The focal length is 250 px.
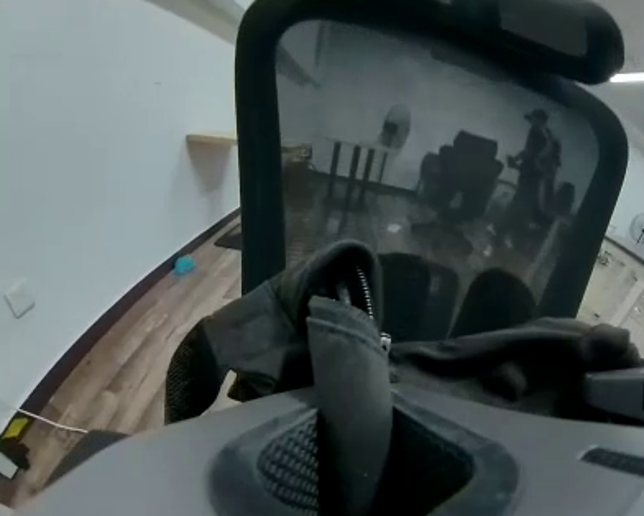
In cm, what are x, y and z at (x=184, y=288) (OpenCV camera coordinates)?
(-68.1, 14.8, 116.4)

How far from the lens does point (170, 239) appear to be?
1217 mm

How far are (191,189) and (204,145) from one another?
0.27 m

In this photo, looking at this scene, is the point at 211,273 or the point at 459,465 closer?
the point at 459,465

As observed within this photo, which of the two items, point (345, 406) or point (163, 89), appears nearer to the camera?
point (345, 406)

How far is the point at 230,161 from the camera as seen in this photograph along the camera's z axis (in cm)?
164.3

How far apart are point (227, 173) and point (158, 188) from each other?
644 mm

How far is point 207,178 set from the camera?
56.19 inches

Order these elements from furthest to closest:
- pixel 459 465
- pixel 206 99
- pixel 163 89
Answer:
pixel 206 99 > pixel 163 89 > pixel 459 465

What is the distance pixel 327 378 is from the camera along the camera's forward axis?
0.08 metres

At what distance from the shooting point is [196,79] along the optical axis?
1.07m

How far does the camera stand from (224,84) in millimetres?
1316

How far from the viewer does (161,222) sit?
1.13m

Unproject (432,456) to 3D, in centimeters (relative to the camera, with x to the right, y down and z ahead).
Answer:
(3.3, 6.2, 6.0)

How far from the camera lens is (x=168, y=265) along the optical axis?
4.028 ft

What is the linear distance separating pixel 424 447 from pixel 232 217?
1954 mm

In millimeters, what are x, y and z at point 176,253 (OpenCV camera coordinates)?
(-800, -24, 1286)

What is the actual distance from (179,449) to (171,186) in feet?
4.48

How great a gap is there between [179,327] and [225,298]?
25.6 cm

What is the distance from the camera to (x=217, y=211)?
162.1 cm

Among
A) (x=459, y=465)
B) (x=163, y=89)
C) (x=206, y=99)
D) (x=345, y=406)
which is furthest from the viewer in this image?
(x=206, y=99)
